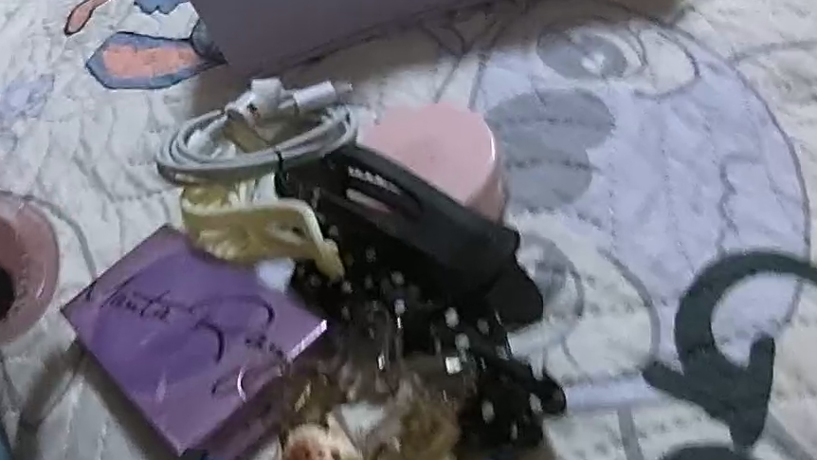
### If a loop walks image rows from top to bottom, which of the purple card located at column 184, row 330 or the round pink translucent compact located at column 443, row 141 does it hit last? Return JSON.
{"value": "the purple card"}

### Suppose a robot drags the purple card located at column 184, row 330 a little to the left. Relative to the image, is that away from the centre or toward the centre? Return JSON.
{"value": "away from the centre"}

### Would turning the camera right swing it toward or away from the purple card located at column 184, row 330? Return JSON.
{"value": "away from"}

